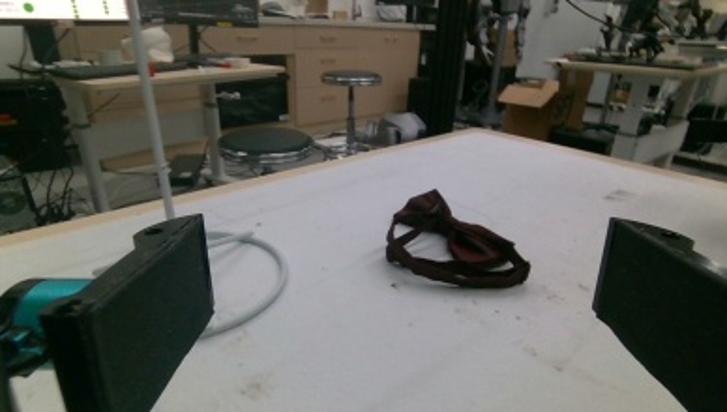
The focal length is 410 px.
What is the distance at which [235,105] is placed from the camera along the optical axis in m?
2.759

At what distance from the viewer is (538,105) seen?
2.212 metres

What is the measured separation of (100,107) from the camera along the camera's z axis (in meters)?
2.344

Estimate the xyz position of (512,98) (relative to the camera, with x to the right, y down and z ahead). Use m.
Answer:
(0.853, -0.617, 2.334)

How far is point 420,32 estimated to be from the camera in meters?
3.707

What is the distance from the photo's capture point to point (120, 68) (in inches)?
54.84

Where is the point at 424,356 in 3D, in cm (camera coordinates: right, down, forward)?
(3.6, 9.0, 24.0)

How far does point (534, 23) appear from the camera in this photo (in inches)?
164.77

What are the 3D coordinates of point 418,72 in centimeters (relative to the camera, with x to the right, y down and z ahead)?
(52.1, -126.2, 384.6)

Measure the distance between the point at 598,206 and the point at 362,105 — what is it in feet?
10.411

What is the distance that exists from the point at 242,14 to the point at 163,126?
2.097ft

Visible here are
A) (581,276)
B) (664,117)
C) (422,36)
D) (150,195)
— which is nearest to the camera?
(581,276)

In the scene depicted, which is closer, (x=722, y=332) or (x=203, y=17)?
(x=722, y=332)

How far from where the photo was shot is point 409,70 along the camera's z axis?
375.3 centimetres

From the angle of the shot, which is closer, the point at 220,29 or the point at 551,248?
the point at 551,248

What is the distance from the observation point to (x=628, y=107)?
186.4cm

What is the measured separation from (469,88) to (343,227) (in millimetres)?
3834

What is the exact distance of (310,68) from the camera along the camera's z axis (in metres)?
3.039

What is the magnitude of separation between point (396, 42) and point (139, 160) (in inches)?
89.65

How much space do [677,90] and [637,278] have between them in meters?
2.749

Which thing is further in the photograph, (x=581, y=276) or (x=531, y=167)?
(x=531, y=167)

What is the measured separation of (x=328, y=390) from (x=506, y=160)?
0.487 m

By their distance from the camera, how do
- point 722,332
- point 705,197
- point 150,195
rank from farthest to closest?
point 150,195 → point 705,197 → point 722,332
